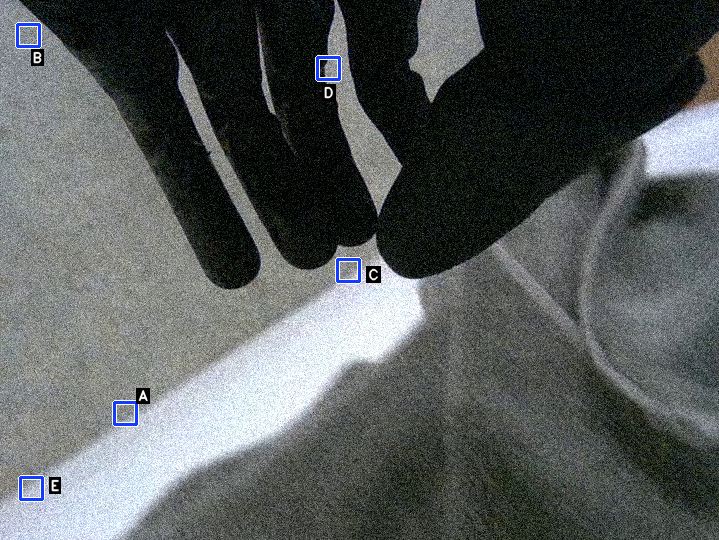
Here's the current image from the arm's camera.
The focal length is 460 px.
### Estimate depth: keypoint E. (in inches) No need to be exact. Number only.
22

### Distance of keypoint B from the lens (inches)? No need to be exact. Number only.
23

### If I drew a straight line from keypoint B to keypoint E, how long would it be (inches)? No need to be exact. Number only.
22

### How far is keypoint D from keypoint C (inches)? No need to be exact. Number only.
14

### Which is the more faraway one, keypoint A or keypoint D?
keypoint D

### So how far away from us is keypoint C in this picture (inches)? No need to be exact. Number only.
31

